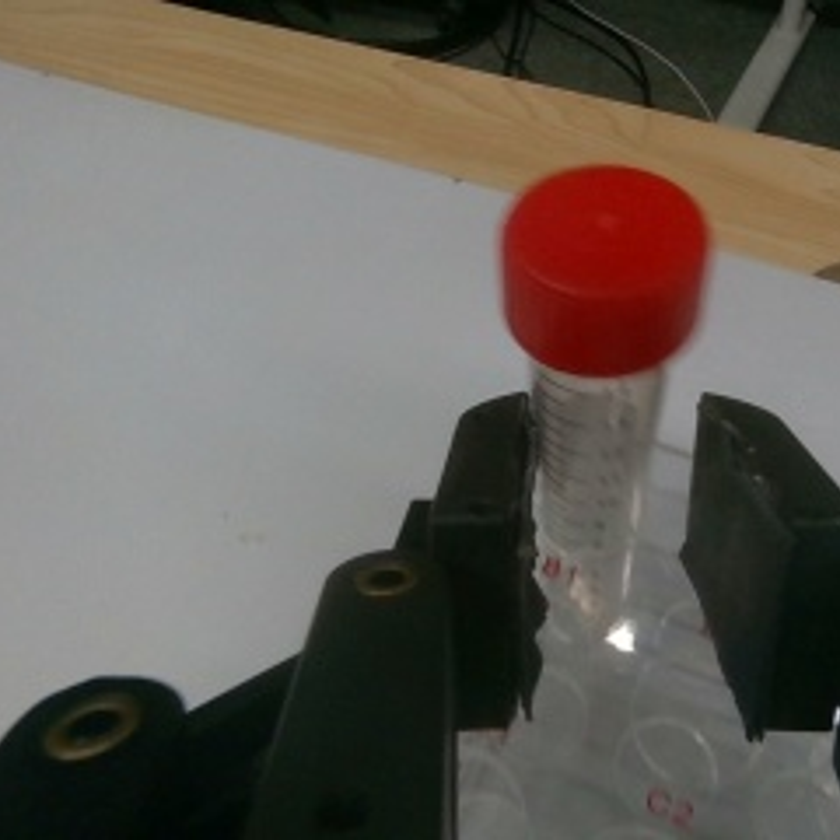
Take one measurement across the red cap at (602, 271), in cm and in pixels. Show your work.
Real size ≈ 1.9 cm
Endpoints: (502, 271), (701, 271)
Size in the image = 701 − 502 = 199 px
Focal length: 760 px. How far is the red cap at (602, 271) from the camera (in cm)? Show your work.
Depth = focal length × real size / size in the image = 760 × 1.9 / 199 = 7.3 cm
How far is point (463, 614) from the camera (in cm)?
7.6
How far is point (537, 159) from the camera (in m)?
0.31
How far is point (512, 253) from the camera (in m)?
0.07
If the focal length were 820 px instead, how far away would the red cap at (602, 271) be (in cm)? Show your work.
Depth = focal length × real size / size in the image = 820 × 1.9 / 199 = 7.8 cm
